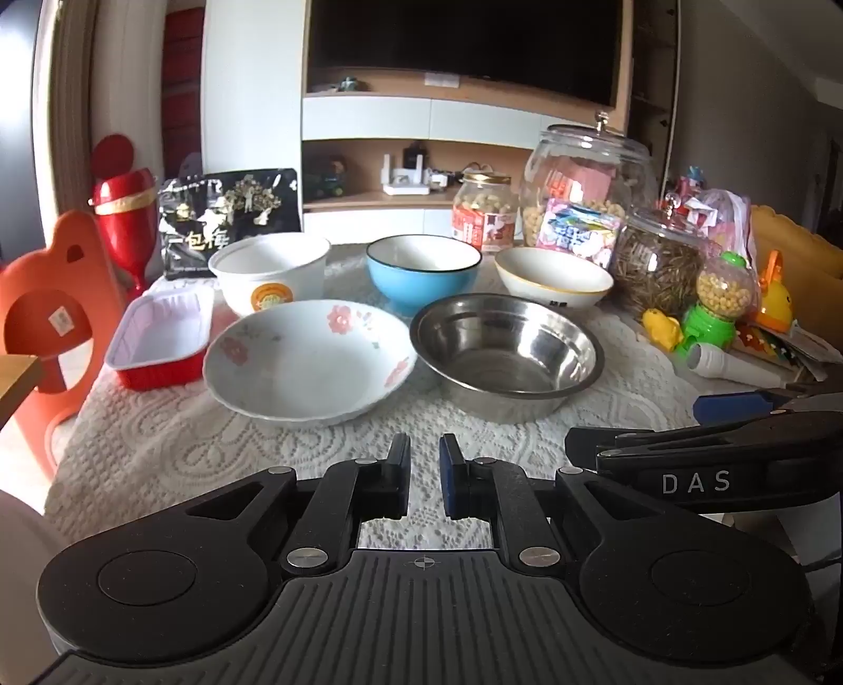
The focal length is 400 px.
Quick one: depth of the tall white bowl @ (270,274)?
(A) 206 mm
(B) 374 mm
B
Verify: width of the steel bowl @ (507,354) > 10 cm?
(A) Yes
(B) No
A
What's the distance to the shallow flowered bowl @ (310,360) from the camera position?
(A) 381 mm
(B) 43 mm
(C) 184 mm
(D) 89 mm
A
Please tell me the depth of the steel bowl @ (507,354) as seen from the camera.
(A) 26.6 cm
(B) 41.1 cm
B
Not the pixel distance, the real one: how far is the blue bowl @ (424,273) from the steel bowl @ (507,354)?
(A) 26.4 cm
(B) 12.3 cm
B
